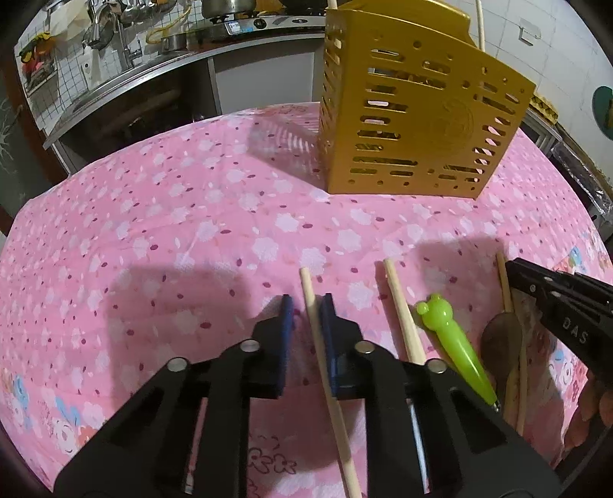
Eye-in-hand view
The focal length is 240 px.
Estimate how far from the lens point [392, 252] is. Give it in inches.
That's 5.7 in.
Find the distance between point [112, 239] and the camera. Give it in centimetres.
Estimated at 14.2 cm.
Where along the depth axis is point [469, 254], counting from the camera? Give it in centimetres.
14.4 cm from the camera.
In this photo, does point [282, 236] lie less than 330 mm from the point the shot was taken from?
yes
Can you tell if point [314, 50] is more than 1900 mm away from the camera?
no
